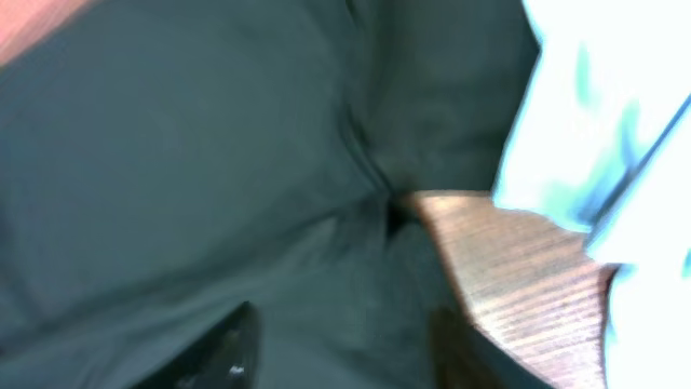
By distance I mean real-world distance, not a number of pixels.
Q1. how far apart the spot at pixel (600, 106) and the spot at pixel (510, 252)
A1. 7 centimeters.

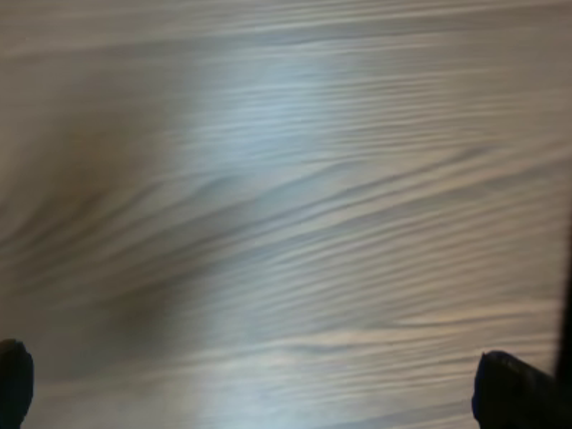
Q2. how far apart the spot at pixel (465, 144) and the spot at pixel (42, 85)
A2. 29 centimeters.

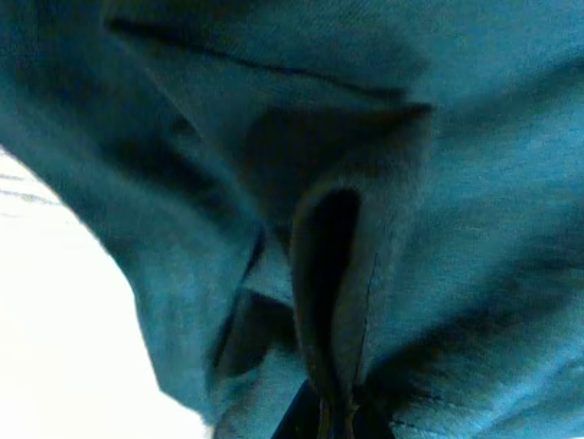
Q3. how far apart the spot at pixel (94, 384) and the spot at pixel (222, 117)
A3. 16 centimeters.

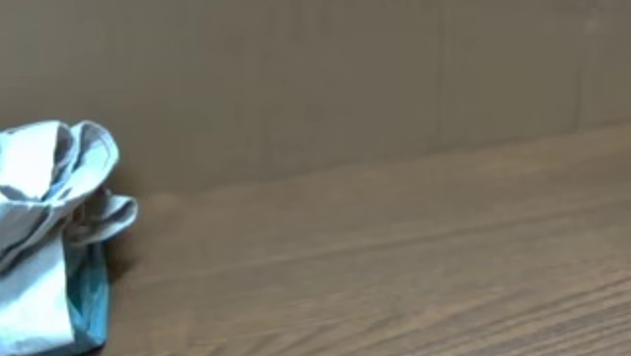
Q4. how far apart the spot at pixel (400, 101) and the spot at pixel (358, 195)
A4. 11 centimeters.

